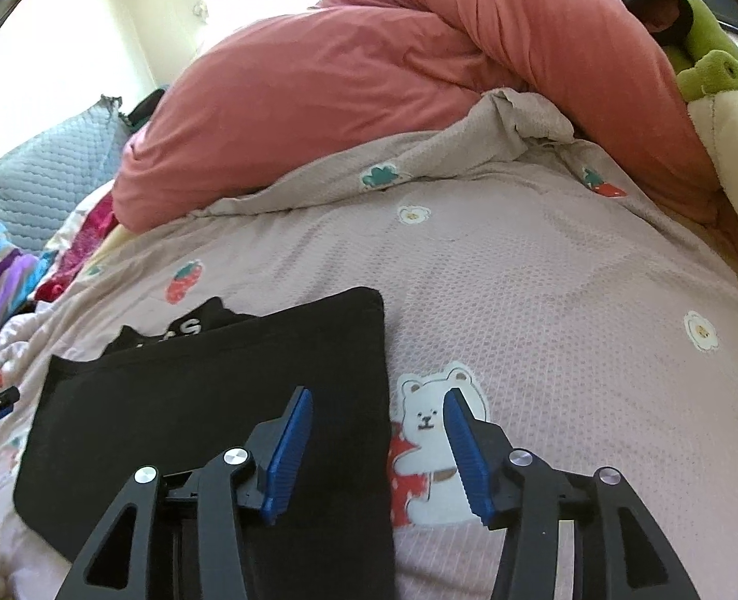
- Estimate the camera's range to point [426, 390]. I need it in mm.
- Roughly 172 mm.
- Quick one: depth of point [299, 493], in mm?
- Roughly 133 mm.
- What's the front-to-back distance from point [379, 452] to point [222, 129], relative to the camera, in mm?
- Roughly 193 mm.
